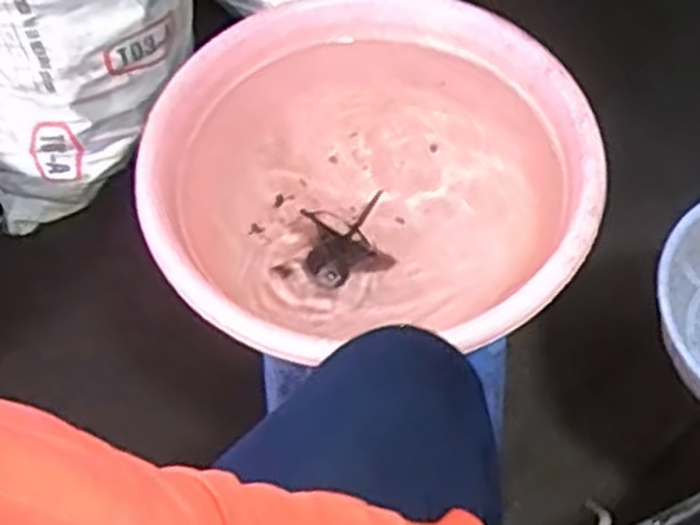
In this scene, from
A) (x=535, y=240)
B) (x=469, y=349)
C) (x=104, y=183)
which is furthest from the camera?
(x=104, y=183)

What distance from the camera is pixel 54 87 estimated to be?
1374mm

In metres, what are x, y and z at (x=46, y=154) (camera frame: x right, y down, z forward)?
(-0.490, -0.176, 1.495)

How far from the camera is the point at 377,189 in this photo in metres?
0.95

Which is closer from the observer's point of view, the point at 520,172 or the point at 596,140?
the point at 596,140

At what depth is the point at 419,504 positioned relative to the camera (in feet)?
1.96

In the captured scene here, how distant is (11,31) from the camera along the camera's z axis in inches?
52.70

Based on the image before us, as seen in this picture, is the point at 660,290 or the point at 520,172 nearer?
the point at 660,290

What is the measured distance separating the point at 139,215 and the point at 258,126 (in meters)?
0.20

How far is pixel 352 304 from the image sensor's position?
86.6cm

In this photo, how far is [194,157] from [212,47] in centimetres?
11.2

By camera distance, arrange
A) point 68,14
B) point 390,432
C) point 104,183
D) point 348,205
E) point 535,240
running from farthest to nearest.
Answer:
point 104,183 > point 68,14 > point 348,205 > point 535,240 > point 390,432

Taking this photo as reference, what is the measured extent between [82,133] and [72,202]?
0.540 ft

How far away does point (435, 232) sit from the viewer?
0.91m

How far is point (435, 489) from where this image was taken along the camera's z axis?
1.970ft

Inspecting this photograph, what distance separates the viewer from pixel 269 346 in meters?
0.77

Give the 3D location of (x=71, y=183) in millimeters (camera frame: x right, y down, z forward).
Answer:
(-466, -133, 1545)

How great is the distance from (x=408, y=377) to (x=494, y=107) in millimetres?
417

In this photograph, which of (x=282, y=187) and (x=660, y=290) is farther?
(x=282, y=187)

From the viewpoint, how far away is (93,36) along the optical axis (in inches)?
52.33

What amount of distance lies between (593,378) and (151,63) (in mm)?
847

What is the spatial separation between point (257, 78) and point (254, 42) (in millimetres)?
37

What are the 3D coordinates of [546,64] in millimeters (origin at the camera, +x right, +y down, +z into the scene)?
(202, -204, 893)
